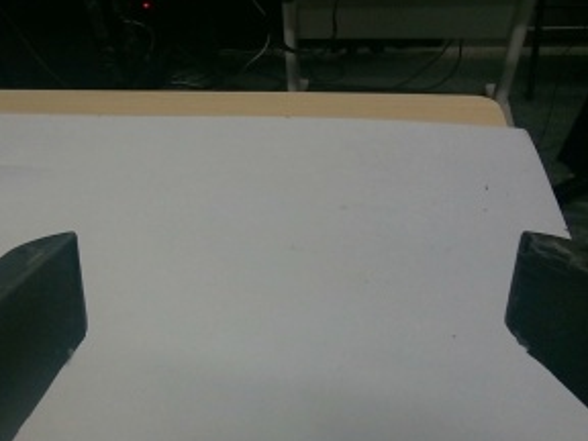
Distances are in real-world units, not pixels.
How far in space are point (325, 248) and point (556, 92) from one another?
1723 millimetres

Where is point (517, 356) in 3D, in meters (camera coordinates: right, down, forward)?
(0.109, 0.067, 0.228)

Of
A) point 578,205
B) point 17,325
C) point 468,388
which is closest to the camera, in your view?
point 17,325

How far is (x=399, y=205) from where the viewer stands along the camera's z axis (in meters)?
0.315

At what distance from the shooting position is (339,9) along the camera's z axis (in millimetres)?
1526

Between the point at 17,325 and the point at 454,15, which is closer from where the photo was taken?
the point at 17,325

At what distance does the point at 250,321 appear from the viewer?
248mm

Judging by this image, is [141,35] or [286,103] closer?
[286,103]

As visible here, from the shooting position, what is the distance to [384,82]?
1806 millimetres

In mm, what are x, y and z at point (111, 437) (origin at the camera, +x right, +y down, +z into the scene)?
(-86, 102, 201)

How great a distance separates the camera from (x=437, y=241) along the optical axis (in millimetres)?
287

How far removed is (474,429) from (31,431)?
0.676 ft

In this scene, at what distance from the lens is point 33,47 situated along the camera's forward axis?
4.655 ft

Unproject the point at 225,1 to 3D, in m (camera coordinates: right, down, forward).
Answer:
(-0.277, -0.884, 1.760)

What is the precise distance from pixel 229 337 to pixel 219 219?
99 millimetres

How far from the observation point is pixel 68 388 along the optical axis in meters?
0.219

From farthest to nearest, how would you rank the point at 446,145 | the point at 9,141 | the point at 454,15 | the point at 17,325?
the point at 454,15
the point at 9,141
the point at 446,145
the point at 17,325

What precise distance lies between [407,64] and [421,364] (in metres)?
1.879

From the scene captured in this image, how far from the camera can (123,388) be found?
0.219 meters

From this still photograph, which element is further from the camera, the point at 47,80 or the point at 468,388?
the point at 47,80

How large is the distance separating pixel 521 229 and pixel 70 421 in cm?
28.2

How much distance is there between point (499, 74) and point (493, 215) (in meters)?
1.708

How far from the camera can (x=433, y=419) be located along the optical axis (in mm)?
205
